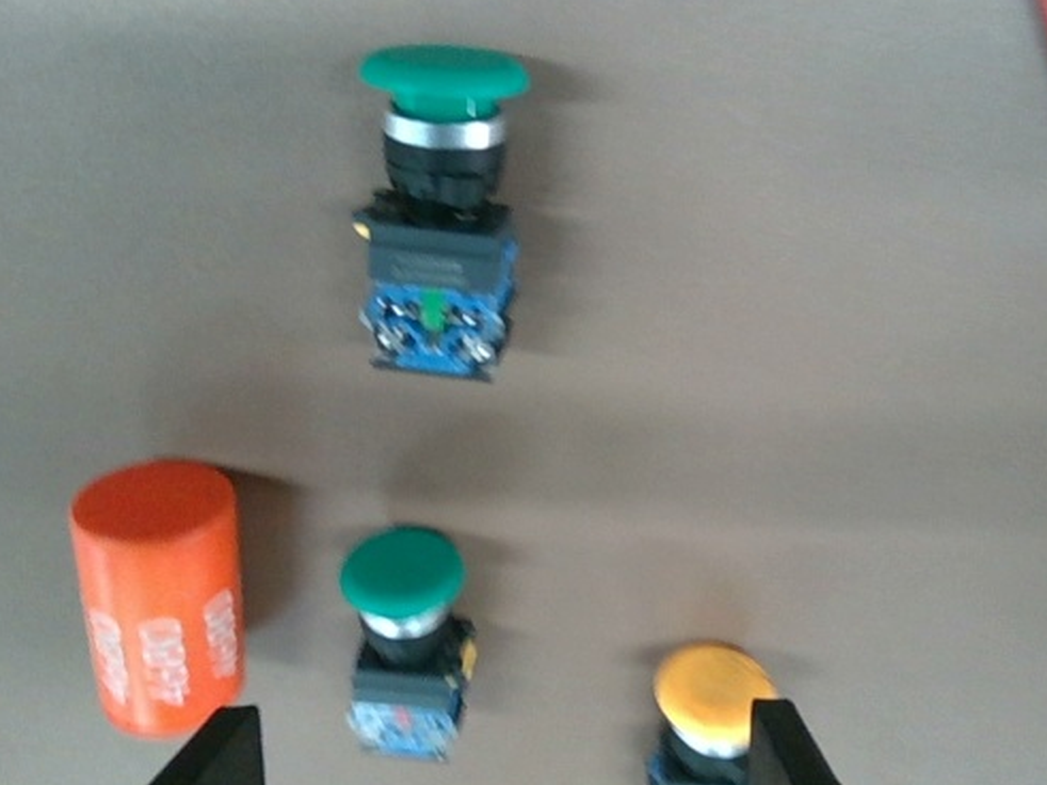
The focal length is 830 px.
Q1. Should I tell someone to clear more table space for the orange cylinder at pixel [152, 525] than for the green-capped button at pixel [436, 79]?
A1. yes

Q2. For a grab at the centre of this view, which way would the grab be too far relative to the yellow button at pixel [711, 681], left or right?
A2. left

Q3. If a scanner read the photo column by column starting from the left, which would it reach first: the orange cylinder at pixel [152, 525] or the green-capped button at pixel [436, 79]?
A3. the orange cylinder

Q4. Which of the yellow button at pixel [711, 681] or the green-capped button at pixel [436, 79] does not have the other one to its right, from the camera's view?
A4. the yellow button

Q5. Compared with the orange cylinder at pixel [152, 525], is the green-capped button at pixel [436, 79] the object that calls for a wider grip from the robot hand?
A5. no

